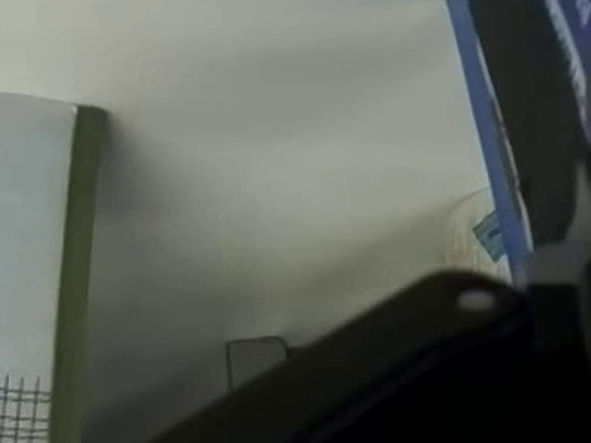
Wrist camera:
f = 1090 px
Using depth, how far is pixel (2, 310) from pixel (88, 105)? Answer: Approximately 3.1 inches
What is the depth value of pixel (2, 310)? Answer: Approximately 12.3 inches
How far into the scene is pixel (324, 237), counting from the camera? Answer: Approximately 16.8 inches
Looking at this photo, what's the depth of pixel (121, 200)? Answer: Approximately 15.6 inches
What's the distance between pixel (324, 237) and pixel (548, 337)? Answer: Approximately 11.9 inches
